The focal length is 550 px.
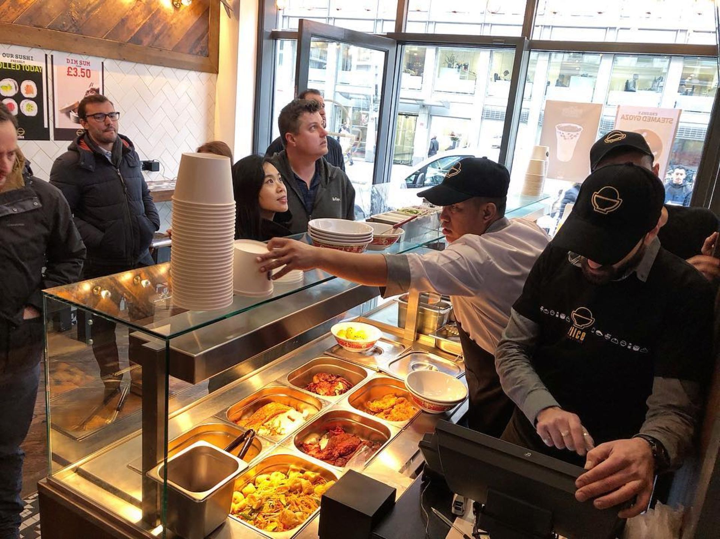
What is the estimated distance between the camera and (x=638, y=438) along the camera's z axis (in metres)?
1.22

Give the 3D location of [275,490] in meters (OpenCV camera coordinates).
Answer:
(-0.26, 0.68, 1.70)

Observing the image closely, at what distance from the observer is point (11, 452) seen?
2.38 metres

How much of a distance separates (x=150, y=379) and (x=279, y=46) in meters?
6.00

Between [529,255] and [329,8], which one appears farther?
[329,8]

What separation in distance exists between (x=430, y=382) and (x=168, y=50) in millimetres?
4949

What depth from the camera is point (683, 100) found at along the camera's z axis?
4801 mm

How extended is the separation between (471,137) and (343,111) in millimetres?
1394

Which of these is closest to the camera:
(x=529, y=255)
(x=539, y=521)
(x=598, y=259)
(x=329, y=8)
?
(x=539, y=521)

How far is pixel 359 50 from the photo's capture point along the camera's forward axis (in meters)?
5.55

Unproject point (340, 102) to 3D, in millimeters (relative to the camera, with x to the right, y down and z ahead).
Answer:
(-206, -1789, 5867)

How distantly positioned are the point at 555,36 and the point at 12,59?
15.6 ft

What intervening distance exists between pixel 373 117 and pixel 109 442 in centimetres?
499

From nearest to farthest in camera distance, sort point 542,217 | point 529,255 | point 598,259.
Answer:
point 598,259, point 529,255, point 542,217

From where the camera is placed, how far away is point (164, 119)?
582cm

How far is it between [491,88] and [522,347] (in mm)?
4576

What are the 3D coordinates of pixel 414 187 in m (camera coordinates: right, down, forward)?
(0.59, -0.89, 5.99)

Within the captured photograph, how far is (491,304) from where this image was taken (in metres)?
1.87

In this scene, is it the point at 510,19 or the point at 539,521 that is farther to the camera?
the point at 510,19

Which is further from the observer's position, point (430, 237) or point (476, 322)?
point (430, 237)

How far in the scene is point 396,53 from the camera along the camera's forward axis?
5875 millimetres

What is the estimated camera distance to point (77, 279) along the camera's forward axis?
2.70 meters

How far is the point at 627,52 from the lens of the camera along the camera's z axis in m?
4.91
